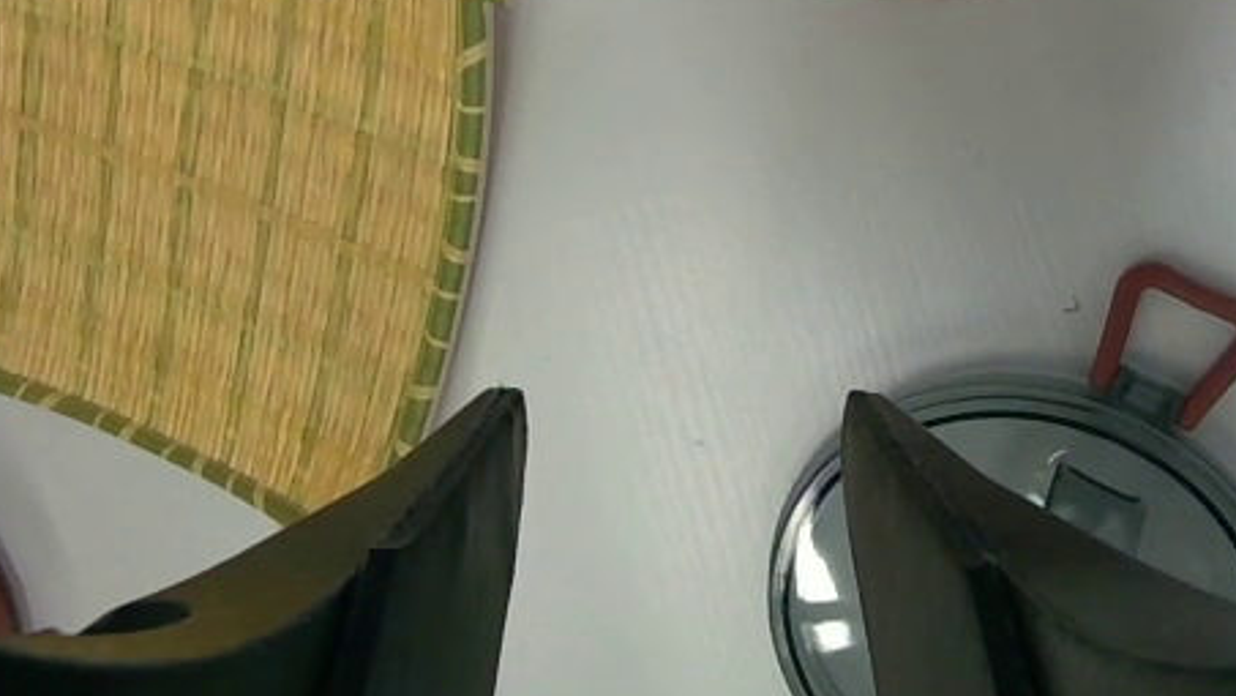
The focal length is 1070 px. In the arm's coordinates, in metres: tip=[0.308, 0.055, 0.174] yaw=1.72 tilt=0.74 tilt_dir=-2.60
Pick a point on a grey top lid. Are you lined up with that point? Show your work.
Grey top lid: pixel (1147, 536)
Spot straight below the gripper: (879, 236)
Offset right in the picture ≈ 0.075 m
Offset up in the picture ≈ -0.075 m
Picture right, in the arm's axes = (cos(yaw), sin(yaw)) = (cos(1.72), sin(1.72)) = (-0.149, 0.989)
Picture up, in the arm's axes = (-sin(yaw), cos(yaw)) = (-0.989, -0.149)
Move = offset right × picture right + offset up × picture up = 0.075 × (-0.149, 0.989) + (-0.075) × (-0.989, -0.149) = (0.063, 0.085) m
Goal = tip + move = (0.308, 0.055) + (0.063, 0.085) = (0.371, 0.140) m
Distance to move = √(0.063² + 0.085²) = 0.106 m
Lined up (within 0.02 m)? 0.106 ≥ 0.02, so no
